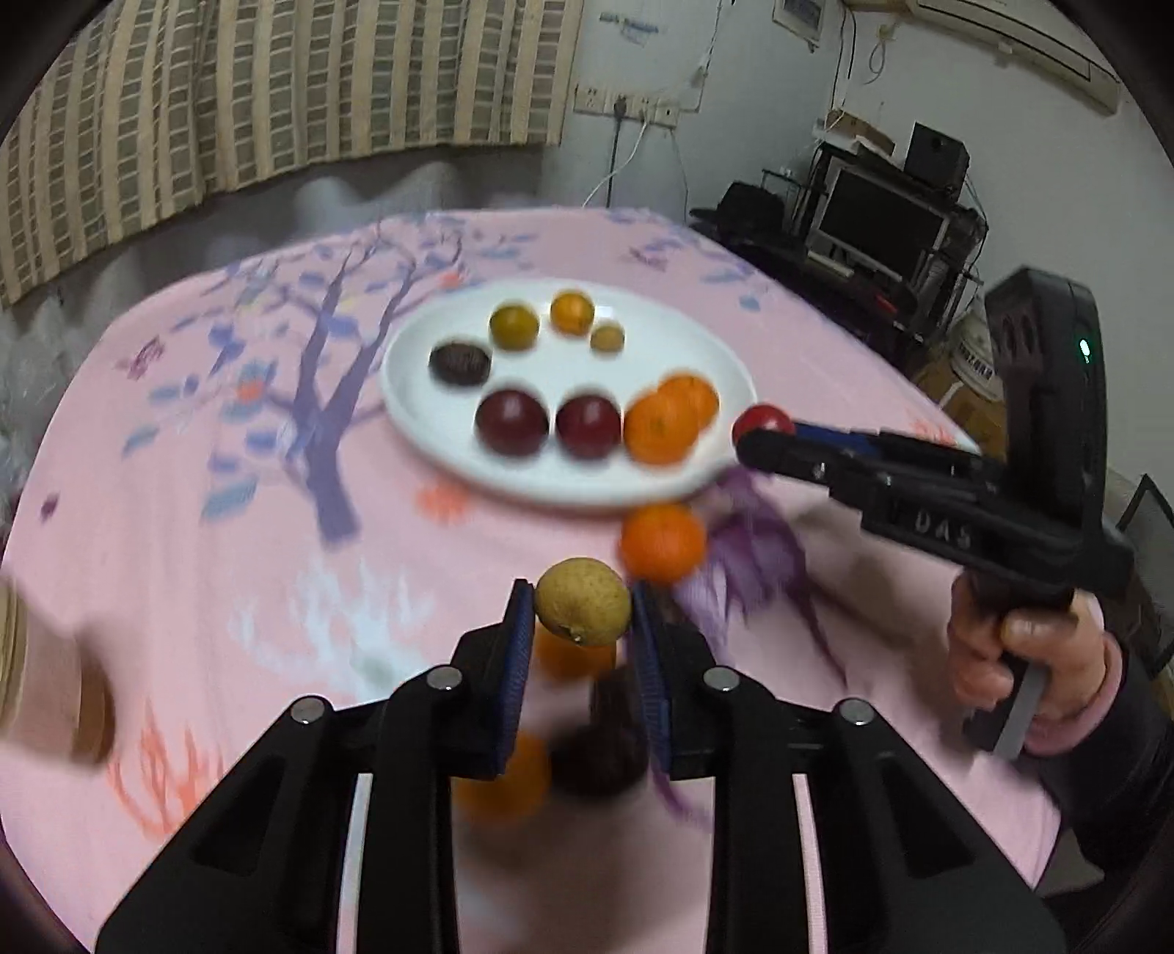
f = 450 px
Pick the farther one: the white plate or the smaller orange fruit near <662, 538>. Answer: white plate
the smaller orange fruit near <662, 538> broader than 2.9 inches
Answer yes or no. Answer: No.
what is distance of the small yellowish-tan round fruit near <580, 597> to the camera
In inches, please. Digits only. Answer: 4.4
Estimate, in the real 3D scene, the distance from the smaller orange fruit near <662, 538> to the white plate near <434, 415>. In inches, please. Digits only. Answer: 6.4
